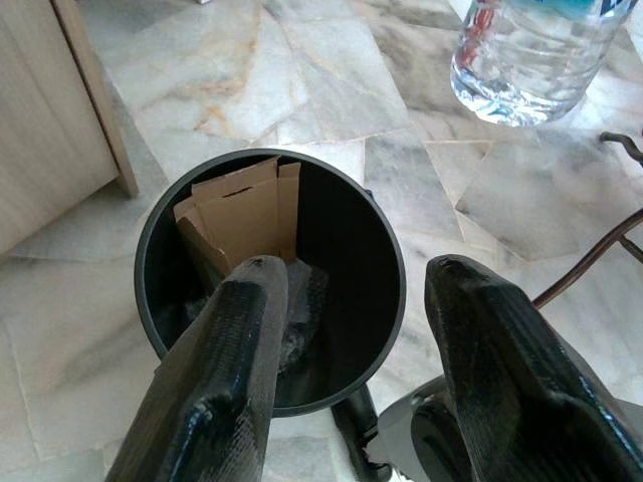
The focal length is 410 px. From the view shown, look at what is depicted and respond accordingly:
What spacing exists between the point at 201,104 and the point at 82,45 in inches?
16.90

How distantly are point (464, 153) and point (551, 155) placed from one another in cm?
26.2

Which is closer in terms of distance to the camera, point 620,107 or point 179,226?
point 179,226

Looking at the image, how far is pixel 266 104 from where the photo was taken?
84.0cm

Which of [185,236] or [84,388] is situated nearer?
[185,236]

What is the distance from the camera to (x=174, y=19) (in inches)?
33.50

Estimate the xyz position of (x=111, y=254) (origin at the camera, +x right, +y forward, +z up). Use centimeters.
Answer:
(-34.5, 65.6, -2.5)

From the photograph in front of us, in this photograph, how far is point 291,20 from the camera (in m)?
0.926

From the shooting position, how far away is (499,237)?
89.4cm

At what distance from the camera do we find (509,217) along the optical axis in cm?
92.2

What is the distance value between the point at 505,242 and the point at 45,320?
0.871m

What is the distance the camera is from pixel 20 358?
0.576 m

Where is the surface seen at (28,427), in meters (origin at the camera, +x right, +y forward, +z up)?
(-0.403, 0.552, -0.257)

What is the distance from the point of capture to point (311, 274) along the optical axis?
65.6cm

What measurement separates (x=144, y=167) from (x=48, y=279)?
0.241 meters

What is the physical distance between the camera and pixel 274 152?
0.464 m

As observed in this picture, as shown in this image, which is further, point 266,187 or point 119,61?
point 119,61

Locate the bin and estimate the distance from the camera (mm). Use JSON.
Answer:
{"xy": [165, 212], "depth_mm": 421}
